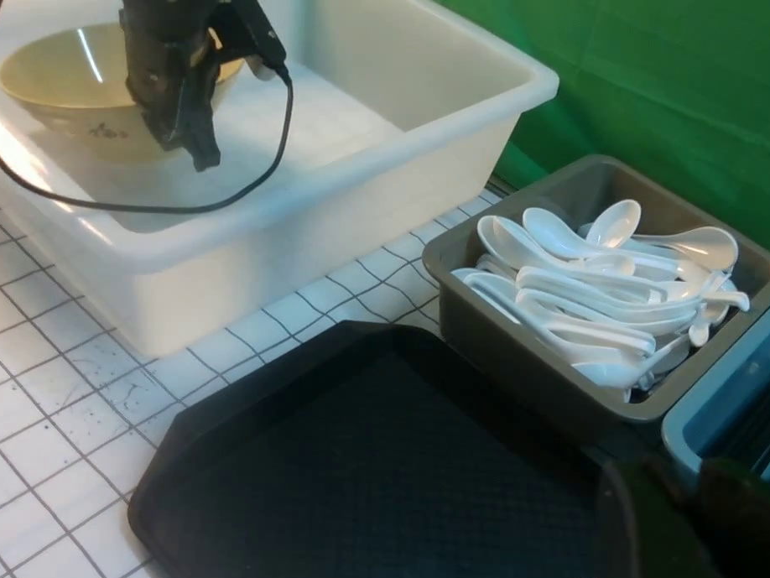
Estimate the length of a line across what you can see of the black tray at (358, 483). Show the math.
Actual size: about 33.8 cm
Edge pixels: (151, 463), (591, 463)
Size in the image = 591 - 151 = 440 px
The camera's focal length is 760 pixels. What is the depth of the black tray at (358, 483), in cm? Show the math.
Depth = focal length * actual size / size in the image = 760 * 33.8 / 440 = 58.4 cm
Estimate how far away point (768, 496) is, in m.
0.09
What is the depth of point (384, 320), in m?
0.70
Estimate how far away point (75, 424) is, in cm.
57.0
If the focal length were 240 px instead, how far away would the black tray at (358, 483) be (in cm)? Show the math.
Depth = focal length * actual size / size in the image = 240 * 33.8 / 440 = 18.4 cm
